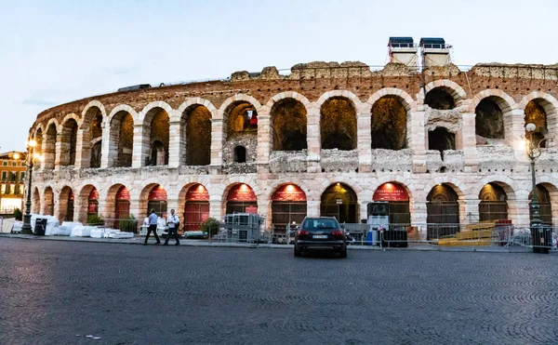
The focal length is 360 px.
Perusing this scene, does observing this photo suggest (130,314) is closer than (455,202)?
Yes

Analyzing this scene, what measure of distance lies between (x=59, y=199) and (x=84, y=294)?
26.3 meters

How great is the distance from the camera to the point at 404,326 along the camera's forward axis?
15.3 ft

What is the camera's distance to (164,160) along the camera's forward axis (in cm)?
2891

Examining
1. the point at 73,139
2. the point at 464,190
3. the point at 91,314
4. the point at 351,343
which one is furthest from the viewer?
the point at 73,139

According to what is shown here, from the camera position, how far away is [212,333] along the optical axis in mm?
4289

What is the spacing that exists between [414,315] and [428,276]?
3.87 m

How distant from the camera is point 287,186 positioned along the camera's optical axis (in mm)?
23250

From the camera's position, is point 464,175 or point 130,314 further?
point 464,175

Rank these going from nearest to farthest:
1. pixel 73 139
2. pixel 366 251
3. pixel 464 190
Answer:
pixel 366 251 < pixel 464 190 < pixel 73 139

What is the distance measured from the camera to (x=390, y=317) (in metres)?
5.09

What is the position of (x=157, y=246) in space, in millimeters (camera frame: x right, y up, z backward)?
(-5419, -3322, -16172)

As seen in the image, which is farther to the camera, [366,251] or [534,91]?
[534,91]

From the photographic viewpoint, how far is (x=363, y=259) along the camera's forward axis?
39.6 ft

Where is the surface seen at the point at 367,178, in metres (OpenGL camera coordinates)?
(5.40, -0.34, -22.03)

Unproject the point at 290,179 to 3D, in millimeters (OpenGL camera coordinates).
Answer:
(726, -407, -22625)

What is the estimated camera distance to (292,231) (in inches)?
760

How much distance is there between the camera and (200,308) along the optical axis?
543 centimetres

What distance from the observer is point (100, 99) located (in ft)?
89.7

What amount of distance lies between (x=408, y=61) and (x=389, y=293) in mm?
26598

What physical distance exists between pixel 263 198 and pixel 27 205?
1436 centimetres

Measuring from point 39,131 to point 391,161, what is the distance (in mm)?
30382

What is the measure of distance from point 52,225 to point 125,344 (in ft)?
71.9
